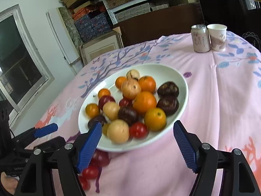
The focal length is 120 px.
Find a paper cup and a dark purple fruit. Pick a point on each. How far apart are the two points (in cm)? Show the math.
Paper cup: pixel (218, 36), depth ~ 29.2 cm
Dark purple fruit: pixel (128, 115), depth ~ 20.3 cm
Offset across the image ~ 34.9 cm
Depth offset = 29.2 - 20.3 = 8.9 cm
Distance = sqrt(offset across the image**2 + depth offset**2) = sqrt(34.9**2 + 8.9**2) = 36.0 cm
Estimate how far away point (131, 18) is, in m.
1.080
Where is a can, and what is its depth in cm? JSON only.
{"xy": [200, 38], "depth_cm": 32.9}
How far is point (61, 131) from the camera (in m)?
0.295
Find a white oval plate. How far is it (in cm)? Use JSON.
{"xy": [178, 77], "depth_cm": 25.4}
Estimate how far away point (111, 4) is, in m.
1.014
